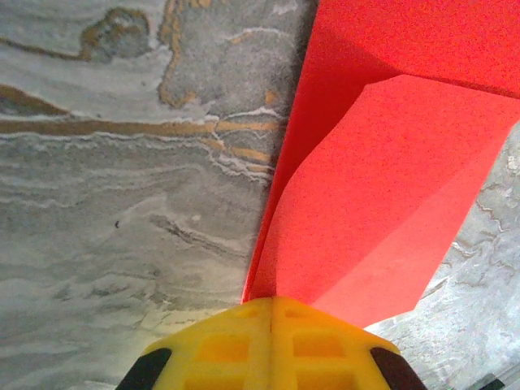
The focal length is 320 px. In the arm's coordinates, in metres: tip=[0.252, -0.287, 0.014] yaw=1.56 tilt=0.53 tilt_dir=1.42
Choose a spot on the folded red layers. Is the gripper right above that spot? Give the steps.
Folded red layers: pixel (382, 162)
Going straight down, the gripper lands at: (266, 312)
Gap right in the image: about 0.036 m
Gap up in the image: about 0.041 m
Image right, in the arm's axes = (cos(yaw), sin(yaw)) = (cos(1.56), sin(1.56)) = (0.011, 1.000)
Image up, in the arm's axes = (-sin(yaw), cos(yaw)) = (-1.000, 0.011)
Move = gap right * image right + gap up * image up = 0.036 * (0.011, 1.000) + 0.041 * (-1.000, 0.011) = (-0.041, 0.036) m
New position = tip + move = (0.252, -0.287) + (-0.041, 0.036) = (0.211, -0.251) m
Length of the move = sqrt((-0.041)^2 + 0.036^2) = 0.055 m
Lined up (within 0.02 m)? 0.055 >= 0.02, so no
